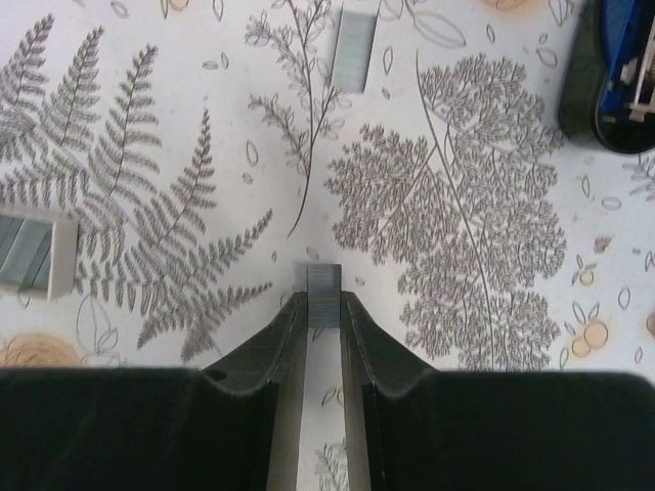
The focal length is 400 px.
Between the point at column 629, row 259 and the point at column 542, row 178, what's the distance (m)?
0.048

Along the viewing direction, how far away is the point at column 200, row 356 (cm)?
16.4

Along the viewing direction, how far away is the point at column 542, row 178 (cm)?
15.0

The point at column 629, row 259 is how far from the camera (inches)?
6.1

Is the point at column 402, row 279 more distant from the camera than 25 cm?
no

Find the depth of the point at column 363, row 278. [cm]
15.7

